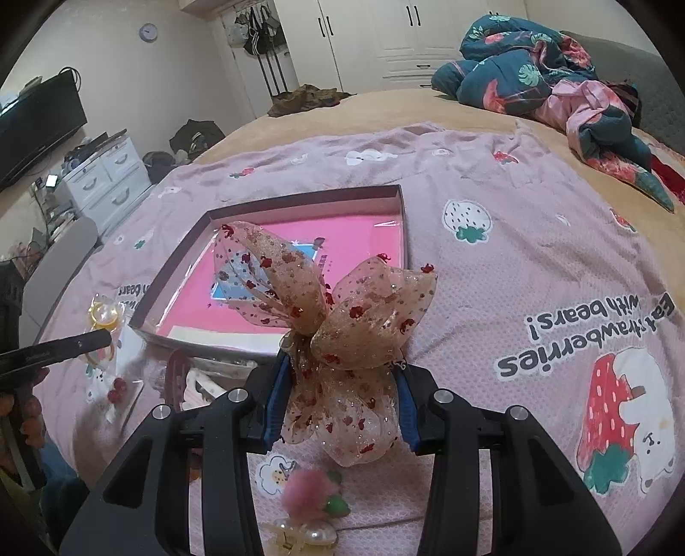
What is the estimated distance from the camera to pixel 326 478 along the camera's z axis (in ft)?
0.413

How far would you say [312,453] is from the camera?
156 mm

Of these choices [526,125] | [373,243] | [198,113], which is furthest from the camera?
[198,113]

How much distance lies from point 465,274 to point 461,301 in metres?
0.031

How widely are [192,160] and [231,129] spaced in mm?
1392

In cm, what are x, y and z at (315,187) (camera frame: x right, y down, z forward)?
(-4.0, -15.1, 40.3)

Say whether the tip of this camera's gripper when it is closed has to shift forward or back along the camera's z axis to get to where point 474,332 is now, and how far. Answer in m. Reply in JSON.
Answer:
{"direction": "forward", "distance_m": 0.062}

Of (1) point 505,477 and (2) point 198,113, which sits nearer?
(1) point 505,477

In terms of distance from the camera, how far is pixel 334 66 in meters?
1.861

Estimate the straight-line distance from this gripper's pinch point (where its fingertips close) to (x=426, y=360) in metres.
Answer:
0.093

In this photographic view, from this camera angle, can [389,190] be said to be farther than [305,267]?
Yes

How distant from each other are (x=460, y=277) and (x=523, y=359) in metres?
0.098

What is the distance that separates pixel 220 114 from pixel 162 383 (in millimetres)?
3175

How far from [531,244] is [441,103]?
971 millimetres

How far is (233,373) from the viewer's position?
7.38 inches

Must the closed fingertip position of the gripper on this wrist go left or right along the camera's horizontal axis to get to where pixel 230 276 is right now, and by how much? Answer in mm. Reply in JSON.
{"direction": "left", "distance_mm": 48}

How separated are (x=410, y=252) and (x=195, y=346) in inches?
8.92

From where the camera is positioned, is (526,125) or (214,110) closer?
(526,125)

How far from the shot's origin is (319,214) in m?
0.352

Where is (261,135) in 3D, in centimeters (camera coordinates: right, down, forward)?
(-31.1, -57.4, 89.4)

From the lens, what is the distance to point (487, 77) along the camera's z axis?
0.654 meters

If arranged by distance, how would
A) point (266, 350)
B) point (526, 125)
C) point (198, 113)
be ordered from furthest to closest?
point (198, 113)
point (526, 125)
point (266, 350)

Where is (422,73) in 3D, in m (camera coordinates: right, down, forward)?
(0.757, -1.920, 1.780)

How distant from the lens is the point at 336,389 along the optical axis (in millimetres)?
106

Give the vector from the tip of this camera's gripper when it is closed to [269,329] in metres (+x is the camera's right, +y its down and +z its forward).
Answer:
(-0.069, 0.010, 0.114)

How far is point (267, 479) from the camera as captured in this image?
5.67 inches

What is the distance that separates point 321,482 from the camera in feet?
0.402
